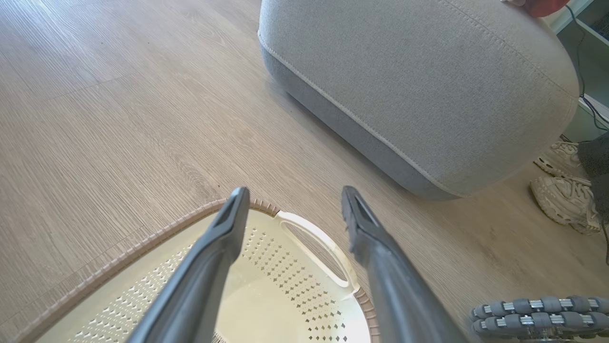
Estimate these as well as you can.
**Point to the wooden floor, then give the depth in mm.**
(119, 119), 421 mm

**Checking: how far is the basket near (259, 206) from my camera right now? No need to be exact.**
It's roughly 250 mm from the lens.

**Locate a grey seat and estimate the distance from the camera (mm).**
(418, 85), 363 mm

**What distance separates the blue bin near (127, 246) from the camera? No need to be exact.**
I can't see the blue bin here.

